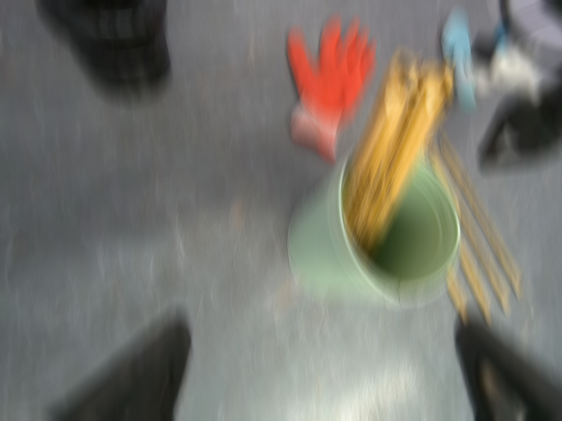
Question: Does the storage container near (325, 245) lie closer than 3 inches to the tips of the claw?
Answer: no

